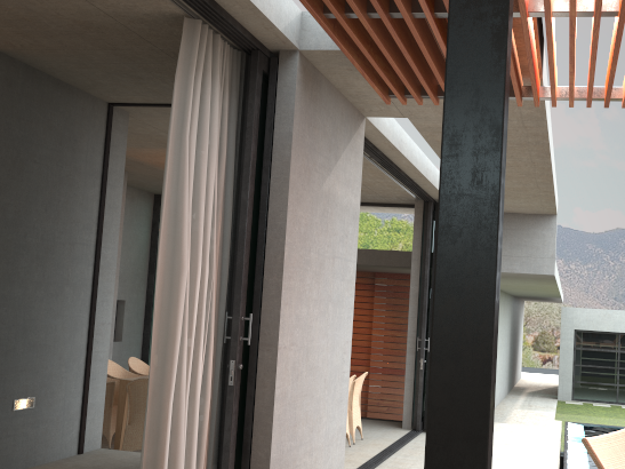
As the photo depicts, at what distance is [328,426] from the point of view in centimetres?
768

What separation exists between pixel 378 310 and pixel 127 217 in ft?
18.6

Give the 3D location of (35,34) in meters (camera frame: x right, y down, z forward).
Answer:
(-1.77, -1.28, 6.44)

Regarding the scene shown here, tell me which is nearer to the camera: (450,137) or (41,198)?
(450,137)

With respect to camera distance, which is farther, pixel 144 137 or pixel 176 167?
pixel 144 137

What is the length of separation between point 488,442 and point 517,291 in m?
24.5

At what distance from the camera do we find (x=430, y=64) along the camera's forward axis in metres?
5.73

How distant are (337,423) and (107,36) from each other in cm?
352

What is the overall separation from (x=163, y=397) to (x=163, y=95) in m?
3.27

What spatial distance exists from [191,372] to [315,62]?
2213mm

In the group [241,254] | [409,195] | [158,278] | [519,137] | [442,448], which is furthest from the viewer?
[409,195]

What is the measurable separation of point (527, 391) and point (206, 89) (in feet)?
93.6

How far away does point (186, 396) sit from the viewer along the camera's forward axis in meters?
5.79

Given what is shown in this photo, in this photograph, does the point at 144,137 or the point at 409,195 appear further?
the point at 409,195

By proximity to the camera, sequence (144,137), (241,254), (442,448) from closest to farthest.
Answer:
(442,448), (241,254), (144,137)

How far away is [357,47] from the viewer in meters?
5.81

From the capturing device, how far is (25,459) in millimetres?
7608

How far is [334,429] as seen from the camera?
7871 millimetres

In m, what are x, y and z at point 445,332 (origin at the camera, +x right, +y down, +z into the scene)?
(0.26, 0.19, 2.01)

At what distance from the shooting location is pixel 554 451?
515 inches

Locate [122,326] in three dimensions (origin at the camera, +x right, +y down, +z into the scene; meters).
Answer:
(-2.88, 1.39, 15.40)

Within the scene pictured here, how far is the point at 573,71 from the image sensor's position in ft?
18.6

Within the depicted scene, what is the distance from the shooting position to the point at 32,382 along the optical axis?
764 centimetres
